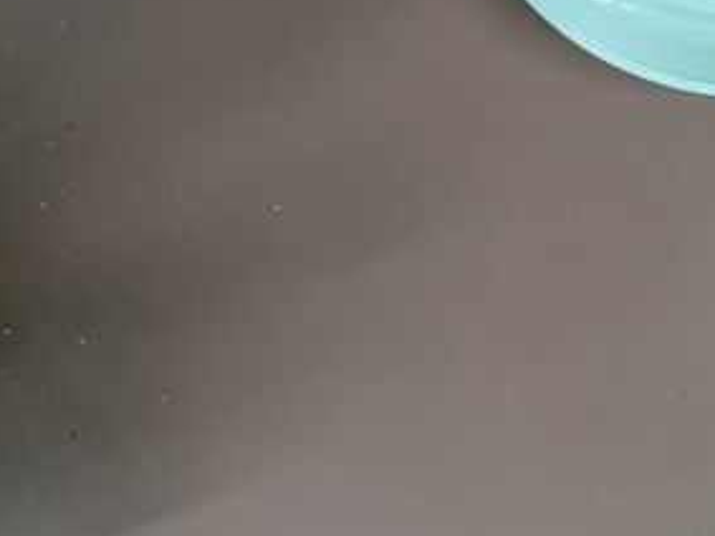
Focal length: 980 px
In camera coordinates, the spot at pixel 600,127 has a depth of thirty-one centimetres.
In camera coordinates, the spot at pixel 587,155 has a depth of thirty-two centimetres.
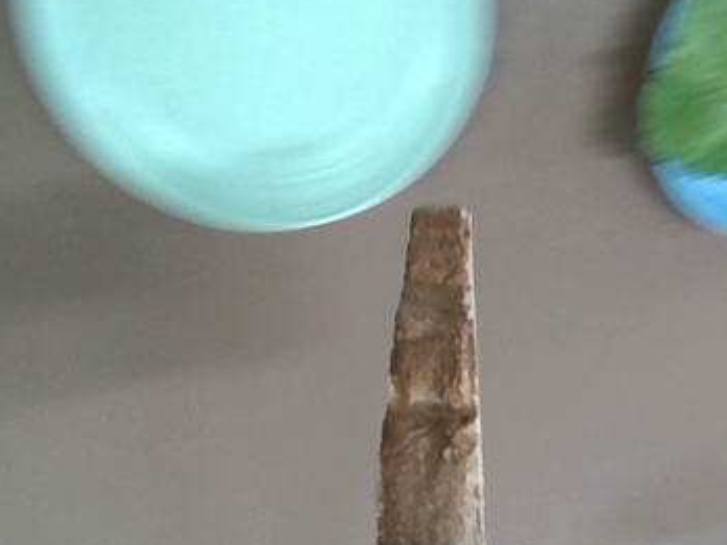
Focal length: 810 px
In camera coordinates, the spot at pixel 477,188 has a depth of forty-seven centimetres.
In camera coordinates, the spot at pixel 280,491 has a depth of fifty-five centimetres.
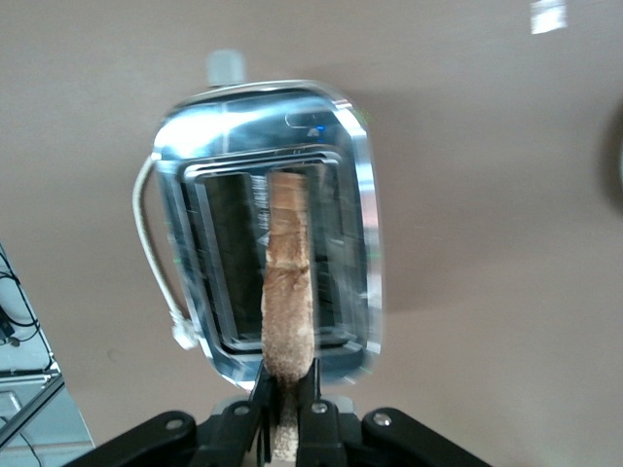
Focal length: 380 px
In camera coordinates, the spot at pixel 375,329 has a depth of thirty centimetres.
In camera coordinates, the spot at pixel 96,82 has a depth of forty-one centimetres.
